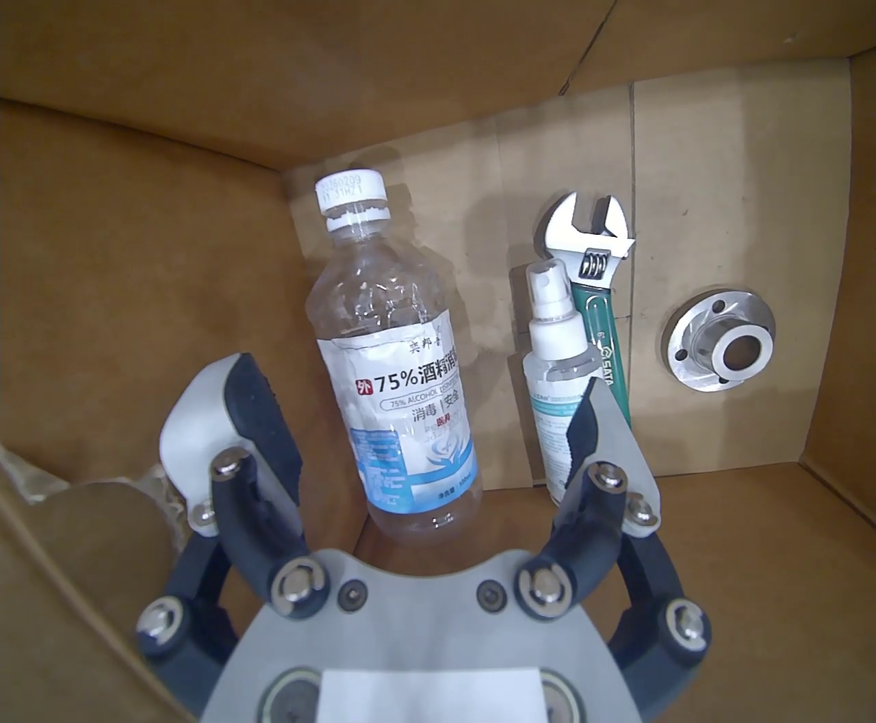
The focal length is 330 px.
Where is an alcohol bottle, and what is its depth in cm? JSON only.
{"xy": [383, 320], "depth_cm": 13.6}
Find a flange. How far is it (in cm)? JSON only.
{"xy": [718, 339], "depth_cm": 16.2}
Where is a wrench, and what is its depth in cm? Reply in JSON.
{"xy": [589, 245], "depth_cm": 16.3}
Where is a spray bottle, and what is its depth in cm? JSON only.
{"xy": [558, 364], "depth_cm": 16.8}
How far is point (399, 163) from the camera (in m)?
0.169
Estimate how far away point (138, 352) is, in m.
0.101
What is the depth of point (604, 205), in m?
0.159
